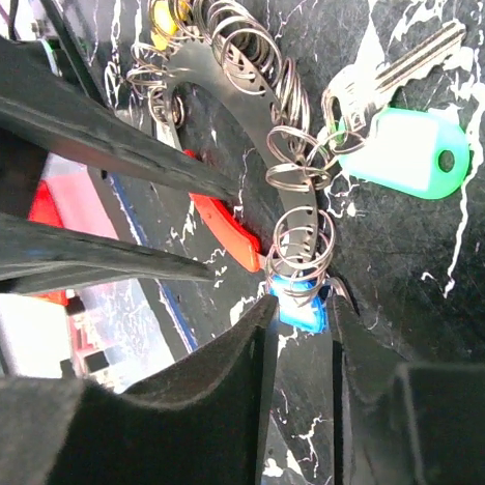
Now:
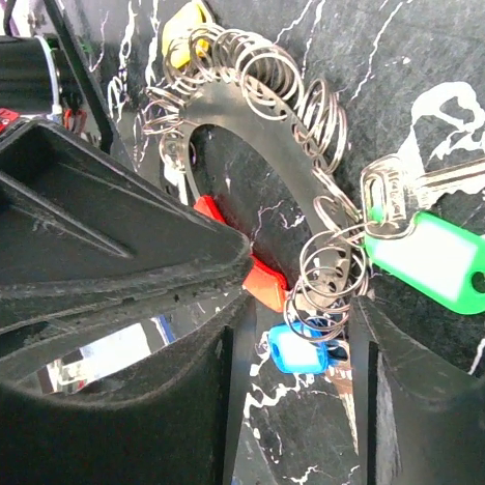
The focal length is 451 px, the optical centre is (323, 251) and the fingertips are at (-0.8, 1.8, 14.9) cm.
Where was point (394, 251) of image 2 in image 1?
[362, 160]
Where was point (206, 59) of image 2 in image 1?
[186, 22]
